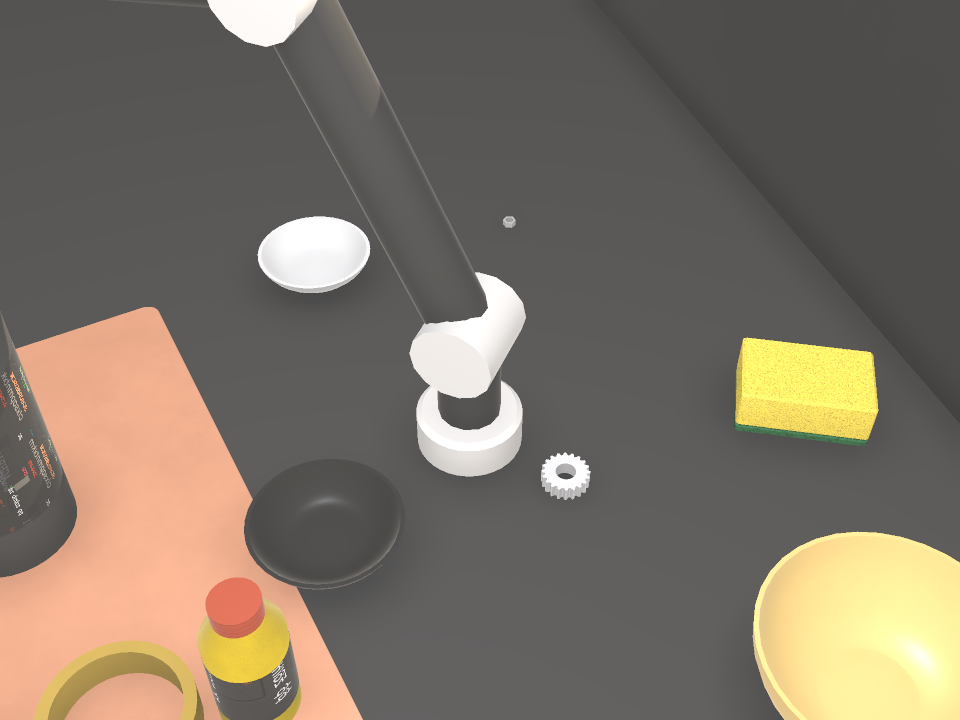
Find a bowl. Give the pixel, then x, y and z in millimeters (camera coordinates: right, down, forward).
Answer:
(324, 523), at (-105, 110, 779)

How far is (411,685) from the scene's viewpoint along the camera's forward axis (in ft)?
2.294

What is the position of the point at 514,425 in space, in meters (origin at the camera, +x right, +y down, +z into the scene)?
(0.024, 0.045, 0.803)

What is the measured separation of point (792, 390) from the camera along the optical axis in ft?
2.687

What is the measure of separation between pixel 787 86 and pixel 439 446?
43.5 cm

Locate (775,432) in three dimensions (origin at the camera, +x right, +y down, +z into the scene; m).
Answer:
(0.213, 0.052, 0.837)

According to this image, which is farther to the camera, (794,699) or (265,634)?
(794,699)

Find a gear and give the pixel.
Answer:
(561, 484)

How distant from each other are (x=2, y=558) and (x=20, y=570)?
18mm

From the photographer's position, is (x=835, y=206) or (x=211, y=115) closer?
(x=835, y=206)

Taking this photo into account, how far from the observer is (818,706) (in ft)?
2.245

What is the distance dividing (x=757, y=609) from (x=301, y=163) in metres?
0.618

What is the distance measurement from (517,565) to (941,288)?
1.199 feet

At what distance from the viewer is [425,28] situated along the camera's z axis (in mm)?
1253

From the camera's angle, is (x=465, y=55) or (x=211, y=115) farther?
(x=465, y=55)

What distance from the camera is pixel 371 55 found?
3.982 ft

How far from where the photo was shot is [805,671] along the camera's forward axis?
69.9 centimetres

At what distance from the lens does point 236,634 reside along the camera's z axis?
2.017 feet

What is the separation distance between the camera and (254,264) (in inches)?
38.41
